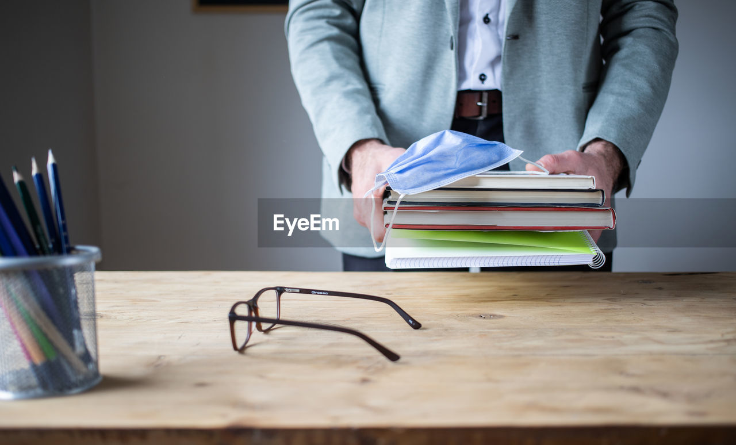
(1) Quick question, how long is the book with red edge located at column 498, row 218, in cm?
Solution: Around 22.4 cm
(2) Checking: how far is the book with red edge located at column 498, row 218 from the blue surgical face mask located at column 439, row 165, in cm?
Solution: Around 7.7 cm
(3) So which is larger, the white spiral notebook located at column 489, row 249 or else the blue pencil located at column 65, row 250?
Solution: The white spiral notebook
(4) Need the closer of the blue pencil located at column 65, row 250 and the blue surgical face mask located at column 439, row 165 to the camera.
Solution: The blue pencil
